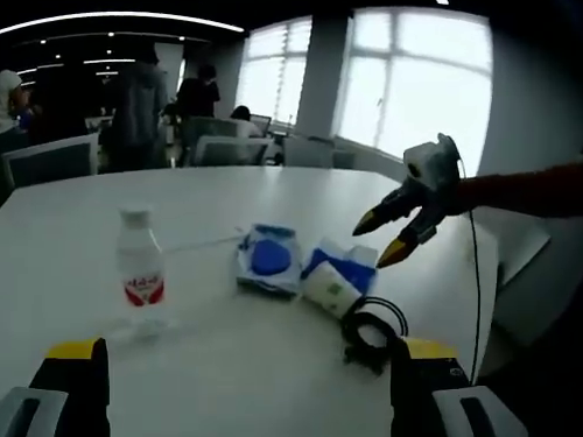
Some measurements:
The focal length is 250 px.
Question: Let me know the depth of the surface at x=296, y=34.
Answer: Around 335.4 centimeters.

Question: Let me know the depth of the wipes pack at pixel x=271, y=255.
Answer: Around 48.8 centimeters.

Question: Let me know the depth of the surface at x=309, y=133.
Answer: Around 347.7 centimeters.

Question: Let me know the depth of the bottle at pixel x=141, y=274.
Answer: Around 22.4 centimeters.

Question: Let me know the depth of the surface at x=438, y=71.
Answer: Around 191.6 centimeters.

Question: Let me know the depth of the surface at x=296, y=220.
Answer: Around 69.0 centimeters.

